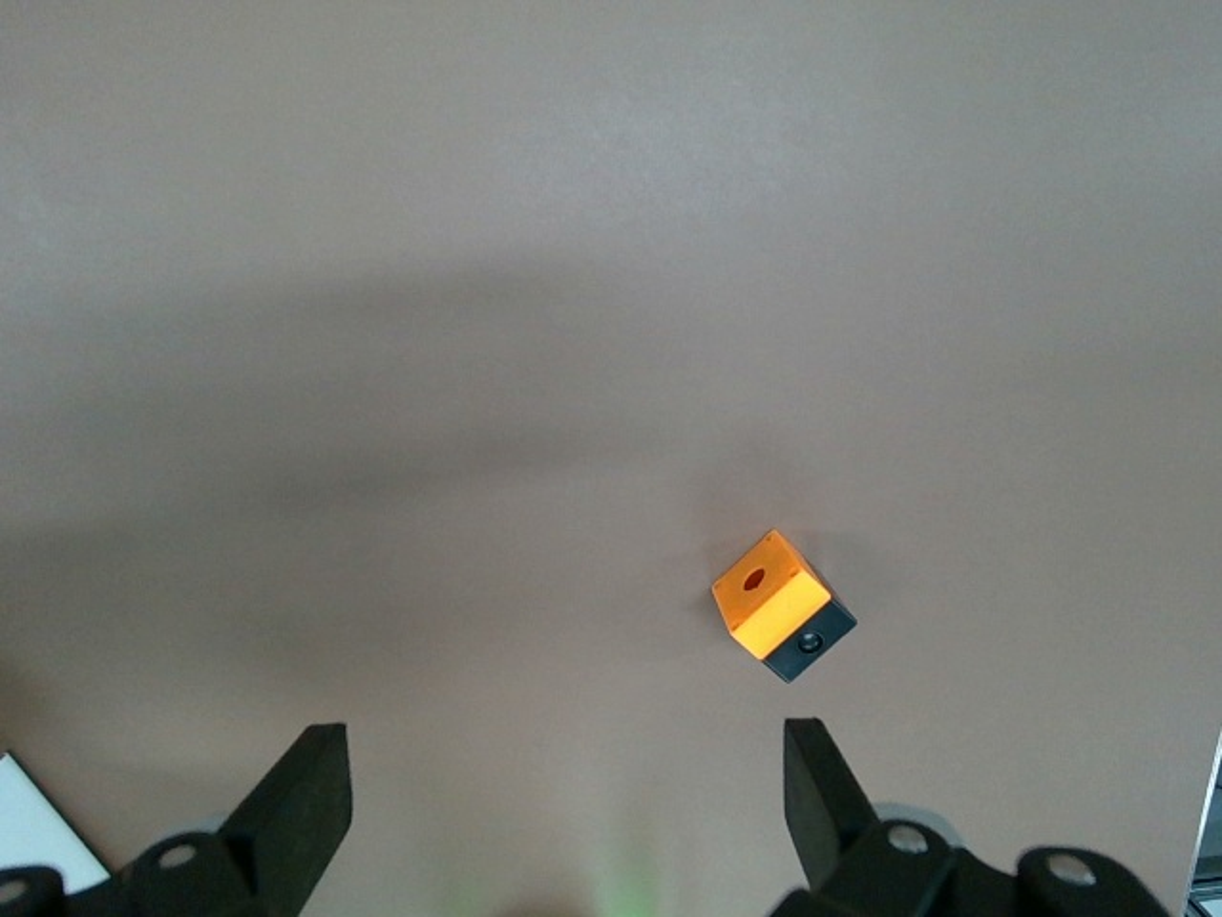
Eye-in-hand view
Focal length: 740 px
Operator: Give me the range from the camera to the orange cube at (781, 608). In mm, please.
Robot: 530 mm
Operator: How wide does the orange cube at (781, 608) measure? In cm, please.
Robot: 9.1 cm
